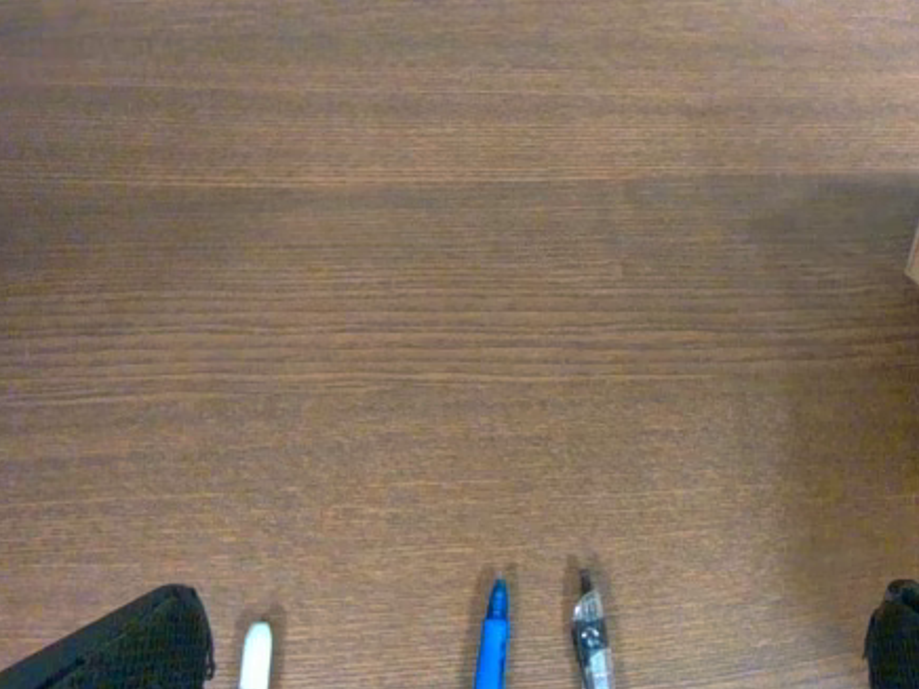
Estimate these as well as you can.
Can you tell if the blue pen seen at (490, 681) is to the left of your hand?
yes
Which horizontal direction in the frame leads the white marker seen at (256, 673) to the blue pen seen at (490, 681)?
right
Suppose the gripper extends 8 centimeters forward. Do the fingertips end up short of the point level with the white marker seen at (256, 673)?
yes
